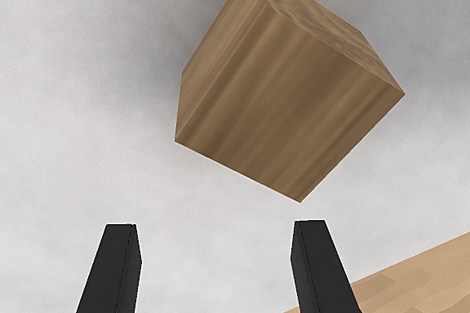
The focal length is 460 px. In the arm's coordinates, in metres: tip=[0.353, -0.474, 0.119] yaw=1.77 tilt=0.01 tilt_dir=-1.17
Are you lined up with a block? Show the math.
Block: pixel (281, 87)
Going straight down, the gripper lands at: (214, 116)
Offset right in the picture ≈ 0.019 m
Offset up in the picture ≈ 0.038 m
Picture right, in the arm's axes = (cos(yaw), sin(yaw)) = (cos(1.77), sin(1.77)) = (-0.198, 0.980)
Picture up, in the arm's axes = (-sin(yaw), cos(yaw)) = (-0.980, -0.198)
Move = offset right · picture right + offset up · picture up = 0.019 · (-0.198, 0.980) + 0.038 · (-0.980, -0.198) = (-0.041, 0.011) m
Target = tip + move = (0.353, -0.474) + (-0.041, 0.011) = (0.312, -0.463) m
Distance to move = √((-0.041)² + 0.011²) = 0.042 m
Lined up (within 0.02 m)? 0.042 ≥ 0.02, so no
